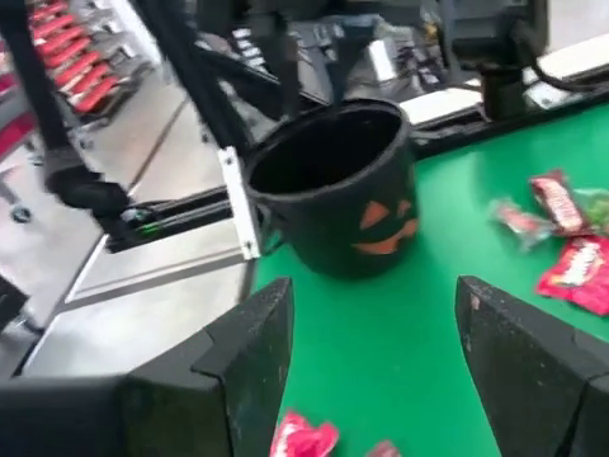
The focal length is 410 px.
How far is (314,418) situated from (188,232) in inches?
15.35

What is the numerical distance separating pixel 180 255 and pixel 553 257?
80.08 inches

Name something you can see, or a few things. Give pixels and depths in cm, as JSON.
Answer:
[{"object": "black bucket", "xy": [339, 191], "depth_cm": 33.2}]

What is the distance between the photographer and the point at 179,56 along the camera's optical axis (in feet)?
1.579

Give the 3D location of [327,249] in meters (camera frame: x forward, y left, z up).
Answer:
(0.387, -0.023, -0.020)

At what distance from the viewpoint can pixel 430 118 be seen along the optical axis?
596mm

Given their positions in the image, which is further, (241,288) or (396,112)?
(241,288)

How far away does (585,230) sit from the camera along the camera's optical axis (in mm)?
352

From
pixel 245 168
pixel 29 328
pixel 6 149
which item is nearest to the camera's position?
pixel 245 168

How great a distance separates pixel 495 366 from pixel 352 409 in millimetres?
278

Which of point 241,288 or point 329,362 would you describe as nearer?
point 329,362

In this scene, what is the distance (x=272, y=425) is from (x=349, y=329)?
32.0 centimetres

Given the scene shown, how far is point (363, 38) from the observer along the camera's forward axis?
12.52 inches

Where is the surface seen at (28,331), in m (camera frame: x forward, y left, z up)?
(2.123, 1.344, -0.506)

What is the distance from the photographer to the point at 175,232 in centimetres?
66.3

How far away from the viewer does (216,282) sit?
6.224ft

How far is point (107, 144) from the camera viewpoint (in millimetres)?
3949

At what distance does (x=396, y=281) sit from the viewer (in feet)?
1.357
